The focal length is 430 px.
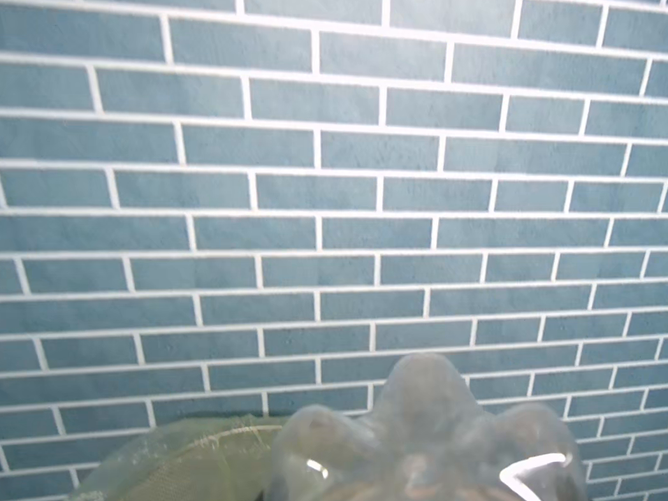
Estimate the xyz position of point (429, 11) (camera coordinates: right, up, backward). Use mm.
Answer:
(91, 208, -387)

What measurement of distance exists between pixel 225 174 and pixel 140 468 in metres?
0.275

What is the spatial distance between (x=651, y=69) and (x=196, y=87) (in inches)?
18.09

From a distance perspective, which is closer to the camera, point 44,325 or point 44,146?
point 44,146

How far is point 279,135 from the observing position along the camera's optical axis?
1.422ft

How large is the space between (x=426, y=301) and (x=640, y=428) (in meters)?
0.416

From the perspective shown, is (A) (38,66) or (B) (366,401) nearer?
(A) (38,66)

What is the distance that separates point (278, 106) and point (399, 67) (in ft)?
0.393

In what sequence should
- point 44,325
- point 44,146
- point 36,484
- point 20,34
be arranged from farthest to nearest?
point 36,484, point 44,325, point 44,146, point 20,34

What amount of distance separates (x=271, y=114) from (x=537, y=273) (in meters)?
0.343

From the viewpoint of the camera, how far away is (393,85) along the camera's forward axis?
41.3cm

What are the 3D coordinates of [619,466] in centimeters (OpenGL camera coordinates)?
(45.5, -32.3, -60.7)

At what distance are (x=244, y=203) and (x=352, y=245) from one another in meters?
0.116

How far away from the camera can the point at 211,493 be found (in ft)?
1.648

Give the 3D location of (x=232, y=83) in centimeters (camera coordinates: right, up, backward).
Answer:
(-8.8, 14.2, -41.8)

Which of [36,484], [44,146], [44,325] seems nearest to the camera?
[44,146]

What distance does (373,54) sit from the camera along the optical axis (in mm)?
404

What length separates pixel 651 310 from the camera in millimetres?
507

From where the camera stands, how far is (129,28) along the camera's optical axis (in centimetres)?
40.4

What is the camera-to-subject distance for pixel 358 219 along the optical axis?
1.521 feet

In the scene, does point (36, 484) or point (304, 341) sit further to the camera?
point (36, 484)

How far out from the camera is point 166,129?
1.424ft

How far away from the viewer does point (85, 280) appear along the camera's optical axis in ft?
1.603
